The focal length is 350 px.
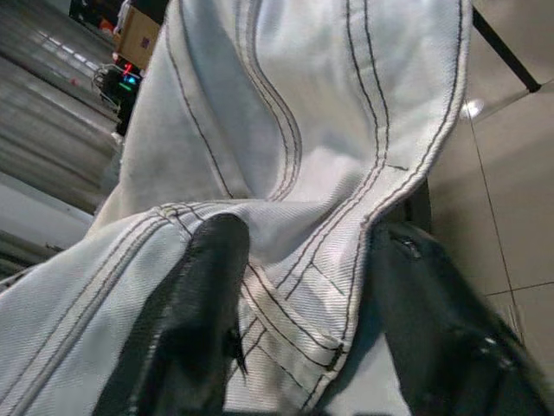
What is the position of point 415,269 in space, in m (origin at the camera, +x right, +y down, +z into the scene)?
(0.029, 0.013, 0.074)

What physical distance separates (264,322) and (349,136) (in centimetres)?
7.0

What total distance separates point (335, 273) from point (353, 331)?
1.7 centimetres

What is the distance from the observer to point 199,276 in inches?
2.75

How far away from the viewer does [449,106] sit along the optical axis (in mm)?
91

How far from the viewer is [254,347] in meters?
0.112

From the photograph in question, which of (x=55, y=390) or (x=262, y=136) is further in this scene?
(x=262, y=136)

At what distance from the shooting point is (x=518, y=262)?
30.45 inches

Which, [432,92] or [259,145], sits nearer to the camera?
[432,92]

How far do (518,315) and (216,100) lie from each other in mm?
835

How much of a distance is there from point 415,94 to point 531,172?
3.054 feet

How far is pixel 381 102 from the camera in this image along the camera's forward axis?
10.6 centimetres

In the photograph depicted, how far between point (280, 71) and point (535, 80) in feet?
3.724

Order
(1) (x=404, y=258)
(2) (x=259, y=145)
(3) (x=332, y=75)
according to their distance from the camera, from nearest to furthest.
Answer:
(1) (x=404, y=258) < (3) (x=332, y=75) < (2) (x=259, y=145)

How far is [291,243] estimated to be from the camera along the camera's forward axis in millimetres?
121

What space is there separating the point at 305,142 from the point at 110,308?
0.092m

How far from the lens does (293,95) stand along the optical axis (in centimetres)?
13.1

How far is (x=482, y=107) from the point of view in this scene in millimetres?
1048

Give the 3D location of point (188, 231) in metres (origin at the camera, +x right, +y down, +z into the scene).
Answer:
(-0.031, 0.008, 0.118)

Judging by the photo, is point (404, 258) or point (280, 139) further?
point (280, 139)

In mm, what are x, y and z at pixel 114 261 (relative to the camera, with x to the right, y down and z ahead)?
(-51, 17, 107)

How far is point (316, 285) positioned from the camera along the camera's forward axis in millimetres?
107

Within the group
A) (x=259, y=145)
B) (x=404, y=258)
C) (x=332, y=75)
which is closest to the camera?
(x=404, y=258)
